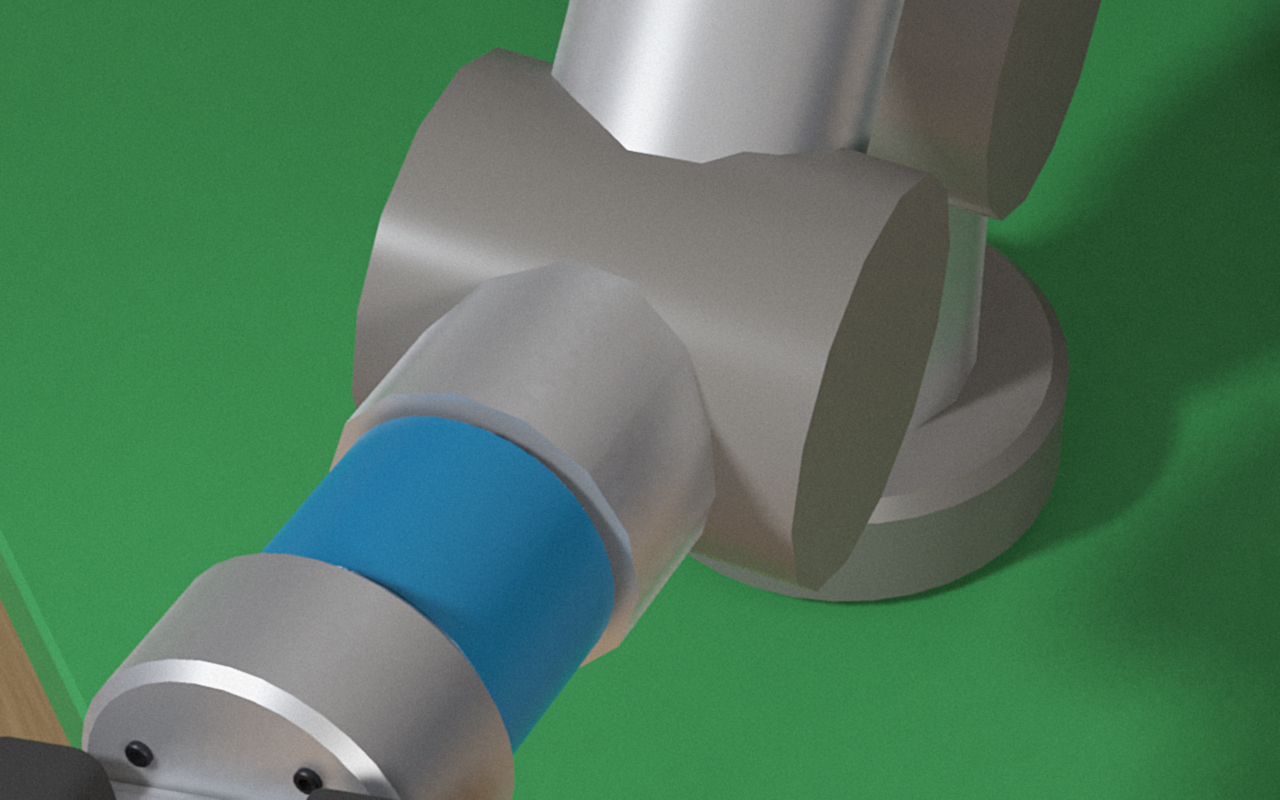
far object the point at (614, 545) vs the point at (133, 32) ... the point at (133, 32)
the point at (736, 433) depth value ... 79.6 centimeters
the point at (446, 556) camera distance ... 74.9 centimeters
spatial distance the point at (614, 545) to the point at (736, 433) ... 3.4 centimeters
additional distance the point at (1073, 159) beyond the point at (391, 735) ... 42.6 centimeters
